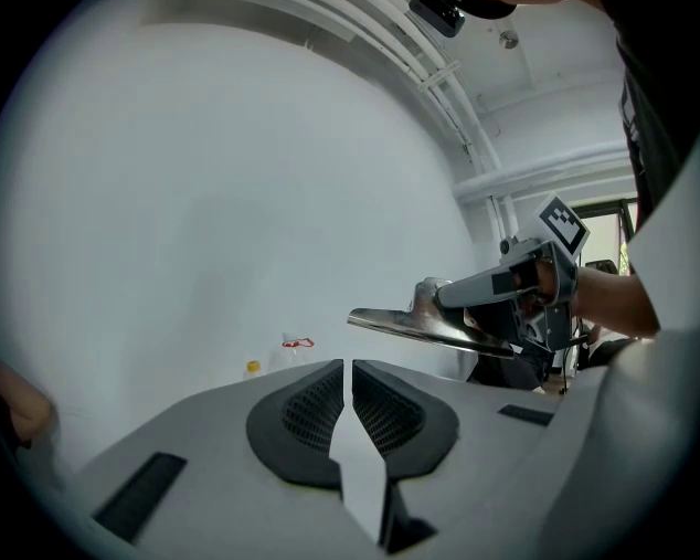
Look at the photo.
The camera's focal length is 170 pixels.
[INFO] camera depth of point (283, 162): 42.1 centimeters
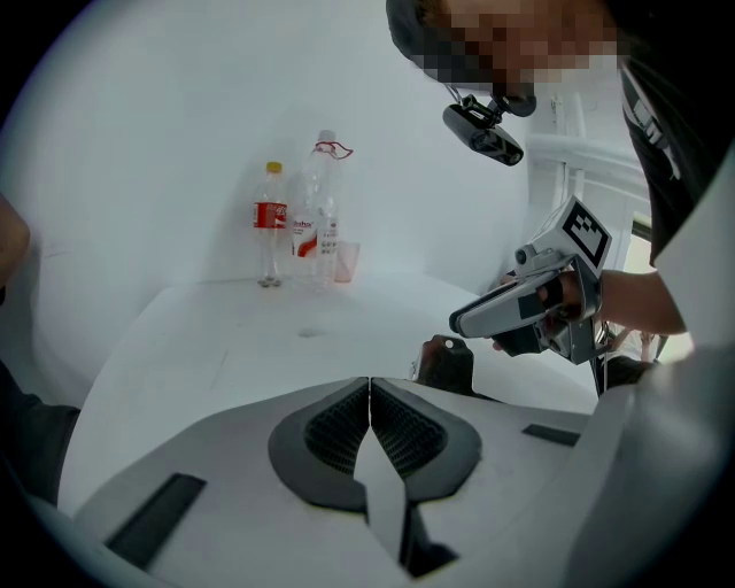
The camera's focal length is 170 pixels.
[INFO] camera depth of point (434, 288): 51.2 centimeters
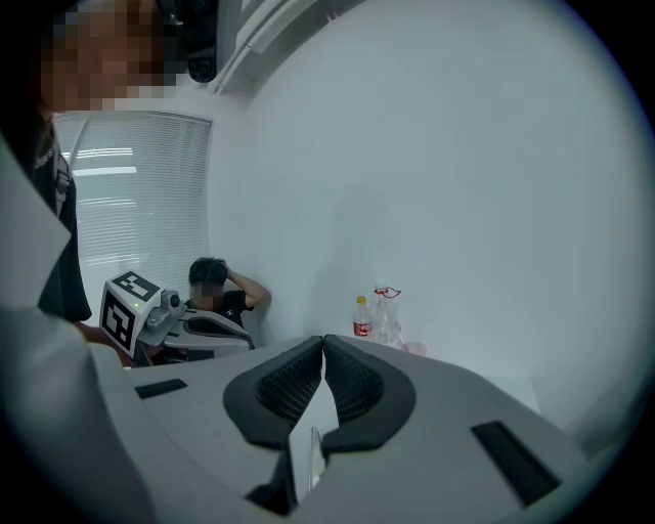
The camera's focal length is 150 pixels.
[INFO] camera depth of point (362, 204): 48.0 centimeters
